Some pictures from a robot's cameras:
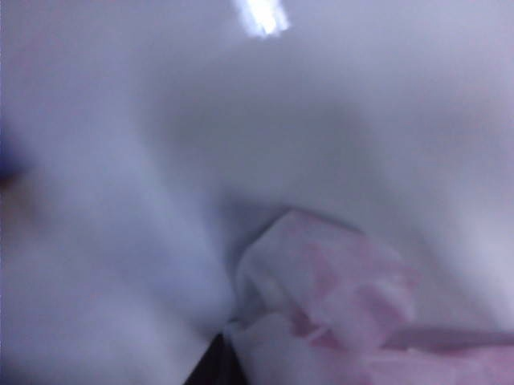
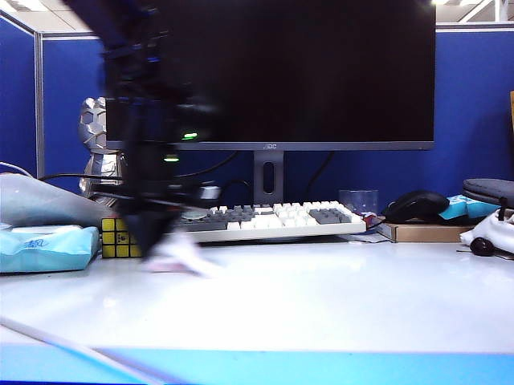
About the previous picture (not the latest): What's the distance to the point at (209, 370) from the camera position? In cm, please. approx. 7.8 centimeters
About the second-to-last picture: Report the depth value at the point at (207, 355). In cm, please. approx. 8.2 centimeters
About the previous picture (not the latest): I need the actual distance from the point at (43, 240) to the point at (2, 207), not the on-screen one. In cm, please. approx. 1.4 centimeters
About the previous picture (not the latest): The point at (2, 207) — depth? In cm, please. approx. 10.0 centimeters
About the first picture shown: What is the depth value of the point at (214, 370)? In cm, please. approx. 7.8 centimeters
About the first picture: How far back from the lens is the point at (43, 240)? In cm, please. approx. 10.3 centimeters
